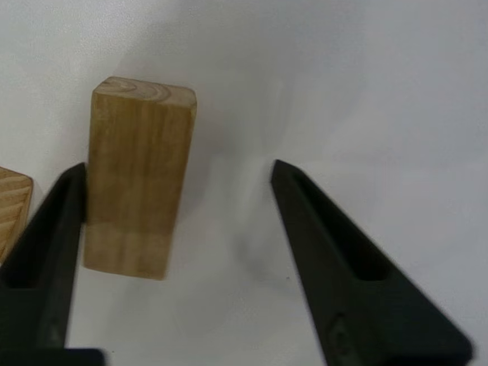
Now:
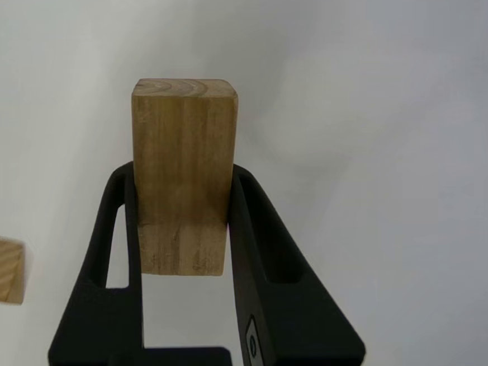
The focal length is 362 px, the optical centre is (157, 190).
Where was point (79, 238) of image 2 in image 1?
hidden
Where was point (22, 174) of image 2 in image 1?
[49, 68]
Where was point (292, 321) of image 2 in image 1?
on the gripper
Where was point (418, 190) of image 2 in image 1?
out of view
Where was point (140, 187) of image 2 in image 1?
on the gripper
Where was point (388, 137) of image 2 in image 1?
out of view
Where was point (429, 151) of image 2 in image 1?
out of view
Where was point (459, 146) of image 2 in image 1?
out of view
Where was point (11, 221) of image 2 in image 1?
[19, 143]
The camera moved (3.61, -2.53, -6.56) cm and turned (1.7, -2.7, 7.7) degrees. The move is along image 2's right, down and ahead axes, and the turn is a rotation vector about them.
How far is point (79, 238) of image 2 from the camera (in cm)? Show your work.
Match in image 1: hidden, so can't triangulate
Estimated depth ≈ 21.0 cm
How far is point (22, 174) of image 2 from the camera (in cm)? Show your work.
Match in image 1: (49, 68)
Lens distortion: small
With the camera's turn undone = (49, 68) rotated by (-1.7, 2.7, -7.7) degrees = (54, 95)
Shift in y = 95 - 174 = -79 px
Pixels from centre = 95 - 190 = -95 px
Depth = (focal length * move down - pixels from centre * move ahead) / shift = (362 * (-2.53) - (-95) * (-6.56)) / (-79) = (-915.86 - 623.2) / (-79) = -1539.06 / (-79) = 19.5 cm
